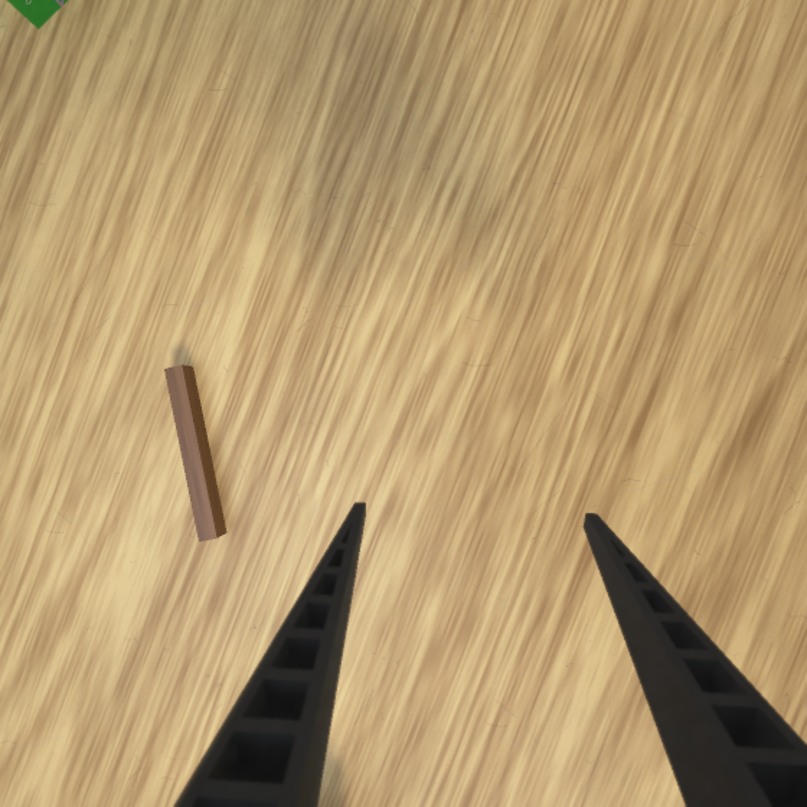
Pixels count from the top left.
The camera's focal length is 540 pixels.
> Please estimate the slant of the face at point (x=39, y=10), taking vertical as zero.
0 degrees
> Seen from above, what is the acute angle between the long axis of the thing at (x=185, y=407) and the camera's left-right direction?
78 degrees
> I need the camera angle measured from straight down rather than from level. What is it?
6 degrees
